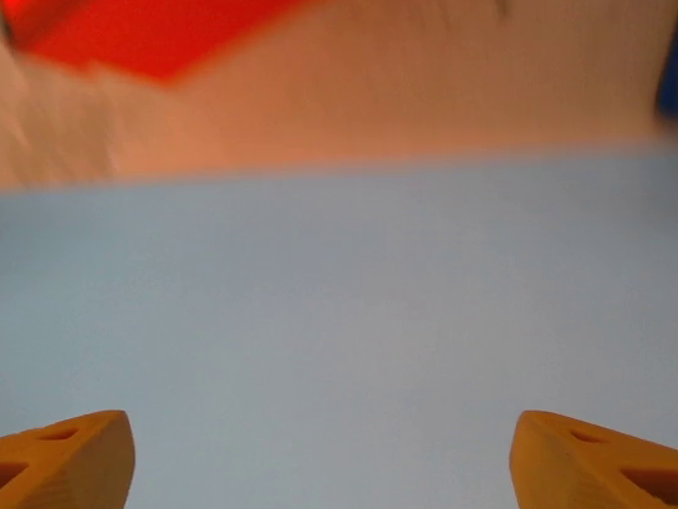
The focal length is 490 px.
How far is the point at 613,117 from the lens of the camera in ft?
0.47

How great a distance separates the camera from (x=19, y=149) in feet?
0.87

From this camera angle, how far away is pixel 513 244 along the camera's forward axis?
0.521 feet

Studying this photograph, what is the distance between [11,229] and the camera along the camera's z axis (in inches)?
10.83

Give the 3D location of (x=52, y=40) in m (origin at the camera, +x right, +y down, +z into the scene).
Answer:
(-0.091, -0.068, 0.151)

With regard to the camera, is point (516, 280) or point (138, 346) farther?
point (138, 346)

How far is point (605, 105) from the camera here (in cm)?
14.5

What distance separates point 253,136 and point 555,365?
13.9 cm

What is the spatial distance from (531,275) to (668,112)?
2.25 inches

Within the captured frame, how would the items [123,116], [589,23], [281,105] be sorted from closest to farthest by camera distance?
[589,23], [281,105], [123,116]

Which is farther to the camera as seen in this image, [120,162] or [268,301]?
[120,162]

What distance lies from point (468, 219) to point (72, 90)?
0.21 m

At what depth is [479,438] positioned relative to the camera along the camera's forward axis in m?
0.17

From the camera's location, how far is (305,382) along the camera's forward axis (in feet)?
0.65

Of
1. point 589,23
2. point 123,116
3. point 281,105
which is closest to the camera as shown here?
point 589,23

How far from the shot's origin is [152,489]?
241 millimetres

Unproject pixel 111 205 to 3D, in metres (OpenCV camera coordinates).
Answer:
(-0.113, -0.024, 0.237)

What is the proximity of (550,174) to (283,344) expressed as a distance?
117mm

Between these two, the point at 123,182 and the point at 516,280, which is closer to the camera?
the point at 516,280

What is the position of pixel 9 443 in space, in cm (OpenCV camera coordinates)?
(-5.2, 3.0, 7.5)

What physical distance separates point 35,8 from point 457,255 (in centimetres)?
15.2

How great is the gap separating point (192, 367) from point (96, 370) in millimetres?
68

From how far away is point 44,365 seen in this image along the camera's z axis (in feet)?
0.89
